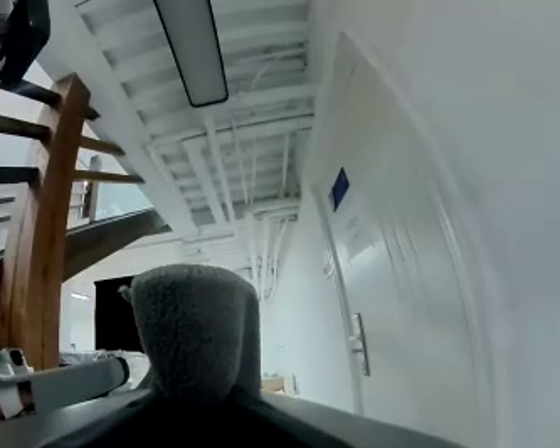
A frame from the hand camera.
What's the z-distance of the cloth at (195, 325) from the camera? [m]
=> 0.08
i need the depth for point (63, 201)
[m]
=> 0.74
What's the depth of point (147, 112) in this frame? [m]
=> 1.60
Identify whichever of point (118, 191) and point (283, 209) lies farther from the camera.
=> point (118, 191)
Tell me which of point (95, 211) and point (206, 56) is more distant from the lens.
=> point (95, 211)
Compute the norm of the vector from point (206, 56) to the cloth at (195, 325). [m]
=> 1.32
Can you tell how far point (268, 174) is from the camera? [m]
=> 2.58
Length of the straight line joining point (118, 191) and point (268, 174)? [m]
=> 2.77
